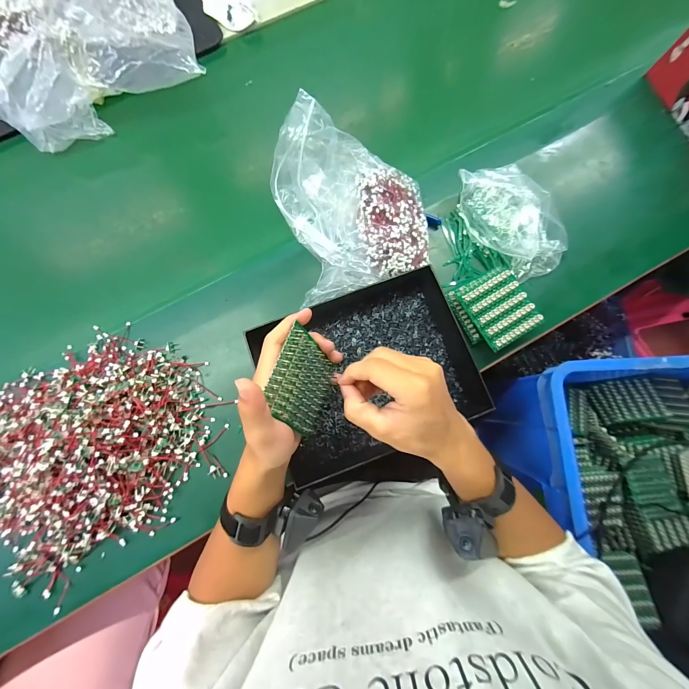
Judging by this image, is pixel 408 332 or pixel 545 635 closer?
pixel 545 635

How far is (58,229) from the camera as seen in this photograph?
689 millimetres

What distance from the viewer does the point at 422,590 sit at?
253 millimetres

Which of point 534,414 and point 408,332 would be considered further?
point 534,414

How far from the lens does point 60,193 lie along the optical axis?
62.8 centimetres

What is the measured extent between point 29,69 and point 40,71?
0.013 meters

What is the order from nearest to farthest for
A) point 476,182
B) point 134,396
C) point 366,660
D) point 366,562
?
1. point 366,660
2. point 366,562
3. point 134,396
4. point 476,182

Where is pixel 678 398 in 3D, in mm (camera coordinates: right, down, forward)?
(699, 113, 618)

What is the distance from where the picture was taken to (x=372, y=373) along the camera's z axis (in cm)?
23.6

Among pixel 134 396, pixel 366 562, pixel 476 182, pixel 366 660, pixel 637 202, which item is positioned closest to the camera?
pixel 366 660

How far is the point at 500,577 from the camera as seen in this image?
0.931ft

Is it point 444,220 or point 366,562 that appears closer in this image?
point 366,562

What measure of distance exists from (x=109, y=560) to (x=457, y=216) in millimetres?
664

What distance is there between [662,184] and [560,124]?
20.5 cm

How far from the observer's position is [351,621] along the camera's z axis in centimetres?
23.8

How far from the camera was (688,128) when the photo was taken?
0.483 meters

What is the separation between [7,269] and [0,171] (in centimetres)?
24.6

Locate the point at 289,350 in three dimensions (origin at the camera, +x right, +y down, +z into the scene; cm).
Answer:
(-4.8, 0.5, 25.6)

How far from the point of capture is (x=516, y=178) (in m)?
0.427

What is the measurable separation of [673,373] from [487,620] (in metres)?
0.788

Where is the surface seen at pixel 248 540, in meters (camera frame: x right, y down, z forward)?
(-0.090, 0.185, 0.278)

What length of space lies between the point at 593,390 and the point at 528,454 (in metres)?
0.221

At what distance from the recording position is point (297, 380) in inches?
10.68
